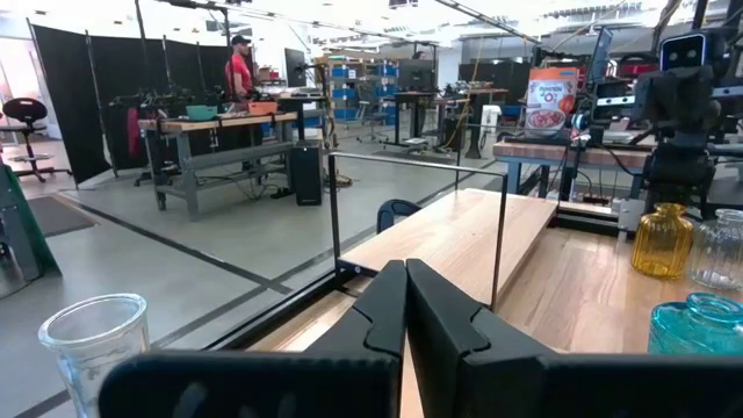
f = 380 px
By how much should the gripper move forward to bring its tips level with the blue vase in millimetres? around 142 mm
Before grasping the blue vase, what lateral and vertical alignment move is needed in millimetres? right 237 mm / down 123 mm
